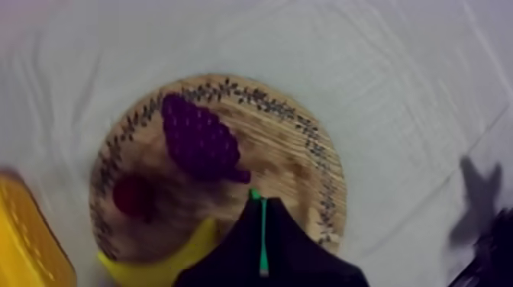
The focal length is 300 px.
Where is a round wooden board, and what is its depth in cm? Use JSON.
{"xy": [289, 157], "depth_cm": 36.4}
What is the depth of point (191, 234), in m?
0.346
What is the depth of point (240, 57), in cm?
37.8
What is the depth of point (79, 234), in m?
0.329
